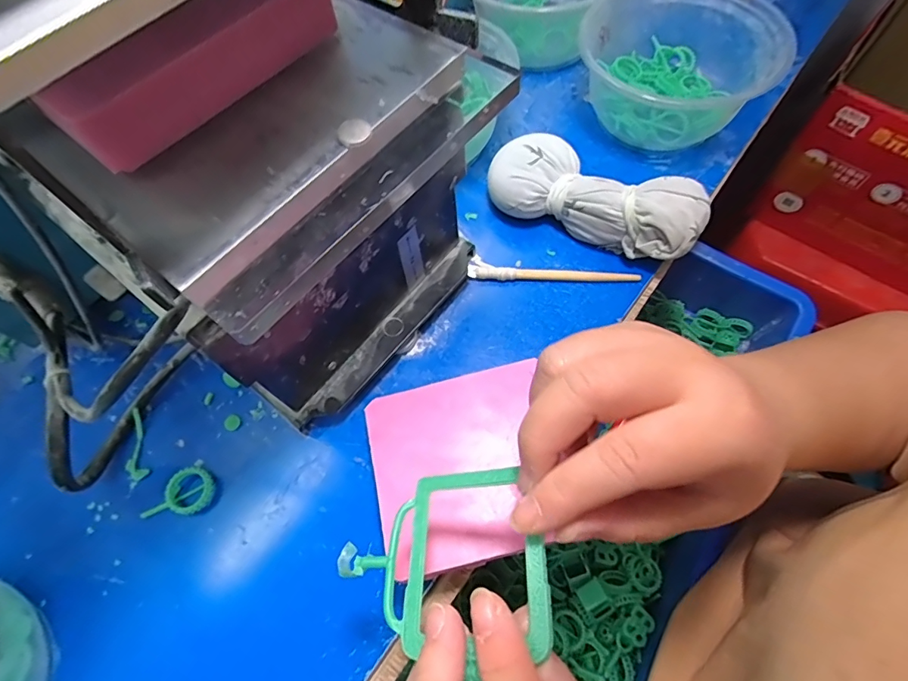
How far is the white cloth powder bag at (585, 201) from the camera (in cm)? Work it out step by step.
Edge pixels: (490, 163), (703, 231)
Physical span ≈ 14.7 cm
Span in the image = √((703 - 490)² + (231 - 163)²) = 224 px
Focal length ≈ 460 px
Depth = focal length · physical span / span in the image = 460 · 14.7 / 224 = 30.2 cm
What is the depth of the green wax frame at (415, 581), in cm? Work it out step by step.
Edge pixels: (338, 571), (548, 571)
Physical span ≈ 7.6 cm
Span in the image = 548 - 338 = 210 px
Depth = focal length · physical span / span in the image = 460 · 7.6 / 210 = 16.6 cm
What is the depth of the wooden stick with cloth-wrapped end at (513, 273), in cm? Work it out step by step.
Edge pixels: (469, 260), (638, 281)
Physical span ≈ 11.1 cm
Span in the image = √((638 - 469)² + (281 - 260)²) = 170 px
Depth = focal length · physical span / span in the image = 460 · 11.1 / 170 = 30.0 cm
